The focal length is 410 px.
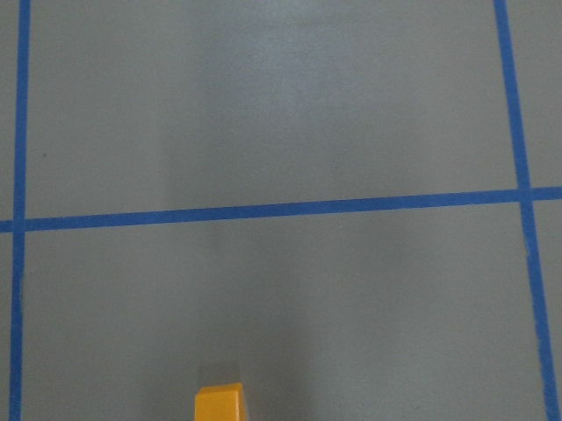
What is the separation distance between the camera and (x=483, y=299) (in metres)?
0.307

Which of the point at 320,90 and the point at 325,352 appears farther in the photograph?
the point at 320,90

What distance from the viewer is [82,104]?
1.106ft

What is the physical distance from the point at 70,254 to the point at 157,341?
0.324 feet

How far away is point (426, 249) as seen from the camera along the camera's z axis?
313 mm

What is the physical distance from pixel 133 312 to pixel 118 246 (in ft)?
0.175

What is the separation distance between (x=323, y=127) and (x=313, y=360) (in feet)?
0.595

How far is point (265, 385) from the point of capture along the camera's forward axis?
0.307 meters

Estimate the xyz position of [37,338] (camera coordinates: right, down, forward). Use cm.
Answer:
(-19.2, 10.2, 31.8)

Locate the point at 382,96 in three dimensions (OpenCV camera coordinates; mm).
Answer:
(81, -91, 327)

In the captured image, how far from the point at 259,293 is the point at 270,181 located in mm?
89

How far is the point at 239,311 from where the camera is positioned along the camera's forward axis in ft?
1.030

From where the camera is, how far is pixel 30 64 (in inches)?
13.50

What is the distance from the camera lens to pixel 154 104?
1.097ft

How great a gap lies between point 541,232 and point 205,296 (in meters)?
0.264

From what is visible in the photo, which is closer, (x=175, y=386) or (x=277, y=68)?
(x=175, y=386)

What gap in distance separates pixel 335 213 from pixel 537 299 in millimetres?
165

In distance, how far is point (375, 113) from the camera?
0.326 metres

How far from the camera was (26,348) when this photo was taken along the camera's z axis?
31.8cm

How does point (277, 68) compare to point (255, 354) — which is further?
point (277, 68)

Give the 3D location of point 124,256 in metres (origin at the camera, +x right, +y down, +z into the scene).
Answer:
(-0.125, 0.038, 0.322)
